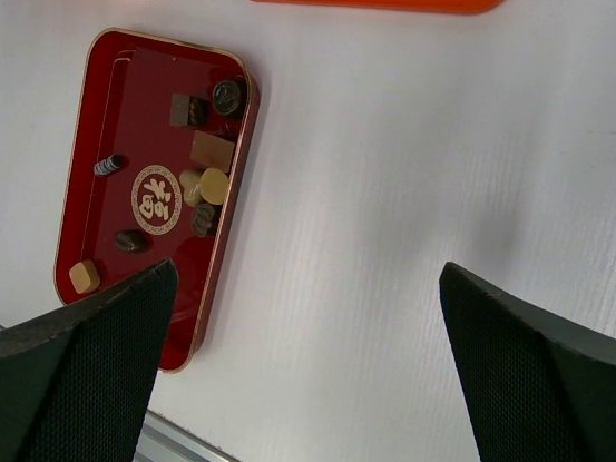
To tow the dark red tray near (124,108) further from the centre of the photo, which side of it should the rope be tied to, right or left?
left
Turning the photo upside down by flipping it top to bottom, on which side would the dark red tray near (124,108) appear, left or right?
left
